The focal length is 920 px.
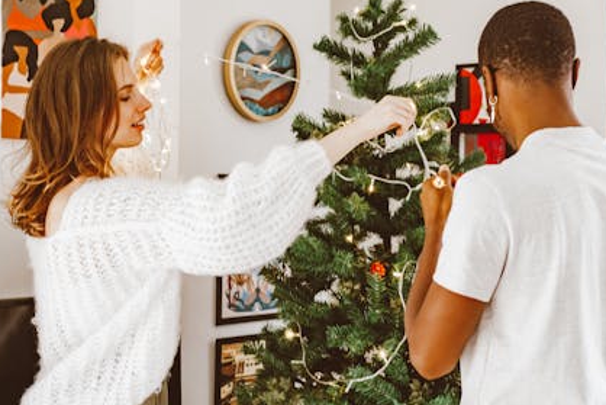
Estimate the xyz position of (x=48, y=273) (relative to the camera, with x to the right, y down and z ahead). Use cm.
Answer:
(-50, 14, 184)

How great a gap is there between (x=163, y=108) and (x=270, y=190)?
3.86ft

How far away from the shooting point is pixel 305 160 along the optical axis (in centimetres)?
176

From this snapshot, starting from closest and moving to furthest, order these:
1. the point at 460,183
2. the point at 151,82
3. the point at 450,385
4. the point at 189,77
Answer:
the point at 460,183 → the point at 450,385 → the point at 151,82 → the point at 189,77

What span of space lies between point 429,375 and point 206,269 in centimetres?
50

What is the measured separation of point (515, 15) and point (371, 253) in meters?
0.65

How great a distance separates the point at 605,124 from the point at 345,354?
1.45 meters

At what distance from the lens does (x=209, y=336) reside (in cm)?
295

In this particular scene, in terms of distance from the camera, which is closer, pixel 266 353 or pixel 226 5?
pixel 266 353

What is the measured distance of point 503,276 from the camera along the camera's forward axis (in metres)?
1.37

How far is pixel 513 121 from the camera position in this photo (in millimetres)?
1461

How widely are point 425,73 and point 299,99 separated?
55 cm

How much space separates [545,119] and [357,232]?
0.59 meters

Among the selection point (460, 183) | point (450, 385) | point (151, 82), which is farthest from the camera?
point (151, 82)

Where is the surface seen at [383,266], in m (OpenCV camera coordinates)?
(0.16, 0.13, 1.85)

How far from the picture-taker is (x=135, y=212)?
1.74 meters

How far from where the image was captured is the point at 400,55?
188 cm

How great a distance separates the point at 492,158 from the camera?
10.2 ft

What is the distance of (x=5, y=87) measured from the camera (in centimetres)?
261

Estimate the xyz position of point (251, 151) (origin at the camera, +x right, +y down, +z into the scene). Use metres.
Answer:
(-0.17, -0.17, 3.03)

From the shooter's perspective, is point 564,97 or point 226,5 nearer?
point 564,97

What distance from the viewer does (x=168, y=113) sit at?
285 centimetres
